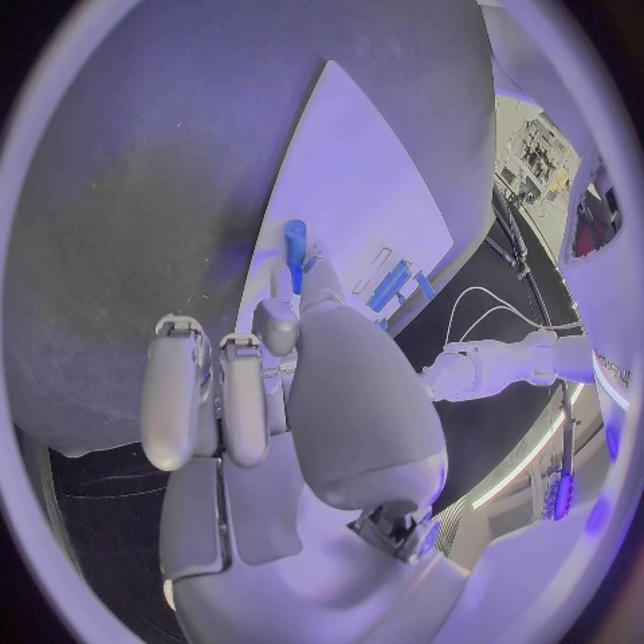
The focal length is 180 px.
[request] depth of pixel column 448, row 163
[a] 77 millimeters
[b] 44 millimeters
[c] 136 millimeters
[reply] c
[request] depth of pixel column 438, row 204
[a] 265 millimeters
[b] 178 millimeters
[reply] b
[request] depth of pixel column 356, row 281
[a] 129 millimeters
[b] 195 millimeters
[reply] b
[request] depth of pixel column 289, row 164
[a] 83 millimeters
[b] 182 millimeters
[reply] a
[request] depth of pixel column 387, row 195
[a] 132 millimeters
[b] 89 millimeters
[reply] a
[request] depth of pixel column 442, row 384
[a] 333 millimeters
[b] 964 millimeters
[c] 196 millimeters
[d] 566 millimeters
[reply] a
